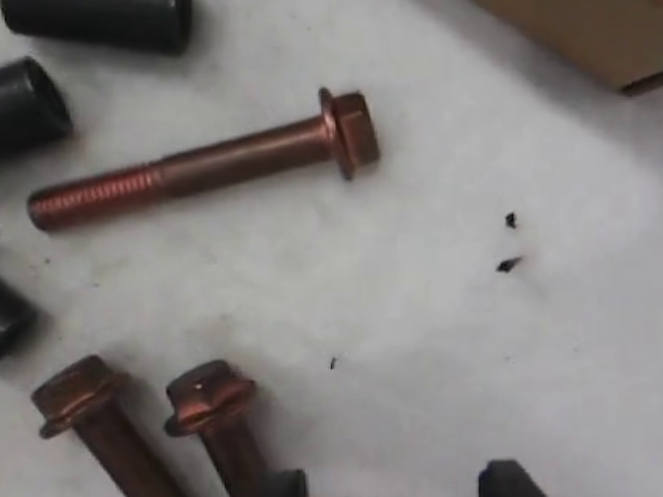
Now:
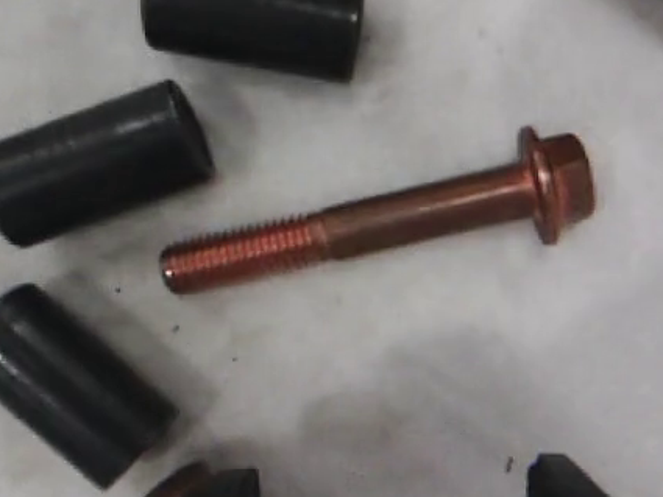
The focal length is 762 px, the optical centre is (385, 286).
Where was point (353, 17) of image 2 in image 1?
[172, 4]
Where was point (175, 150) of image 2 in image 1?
[32, 111]
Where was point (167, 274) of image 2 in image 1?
[33, 214]
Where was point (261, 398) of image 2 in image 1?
[123, 316]
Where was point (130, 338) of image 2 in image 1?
[9, 271]
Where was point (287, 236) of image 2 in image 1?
[132, 179]
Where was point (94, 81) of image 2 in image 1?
out of view
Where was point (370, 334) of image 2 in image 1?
[211, 260]
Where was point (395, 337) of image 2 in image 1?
[231, 262]
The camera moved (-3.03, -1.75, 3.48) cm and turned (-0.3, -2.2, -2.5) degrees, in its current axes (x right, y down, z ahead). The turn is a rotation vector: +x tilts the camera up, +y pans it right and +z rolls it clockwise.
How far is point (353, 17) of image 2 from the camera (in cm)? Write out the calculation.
Match in image 1: (172, 4)
Lens distortion: small
With the camera's turn undone = (172, 4) rotated by (0.3, 2.2, 2.5) degrees = (215, -6)
Shift in x = 215 - 353 = -138 px
Pixels from centre = 215 - 385 = -170 px
Depth = (focal length * move right - pixels from centre * move ahead) / shift = (762 * (-3.03) - (-170) * 3.48) / (-138) = (-2308.86 - (-591.6)) / (-138) = -1717.26 / (-138) = 12.4 cm
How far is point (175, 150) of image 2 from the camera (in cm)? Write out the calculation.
Match in image 1: (32, 111)
Lens distortion: small
With the camera's turn undone = (32, 111) rotated by (0.3, 2.2, 2.5) degrees = (74, 95)
Shift in x = 74 - 175 = -101 px
Pixels from centre = 74 - 385 = -311 px
Depth = (focal length * move right - pixels from centre * move ahead) / shift = (762 * (-3.03) - (-311) * 3.48) / (-101) = (-2308.86 - (-1082.28)) / (-101) = -1226.58 / (-101) = 12.1 cm
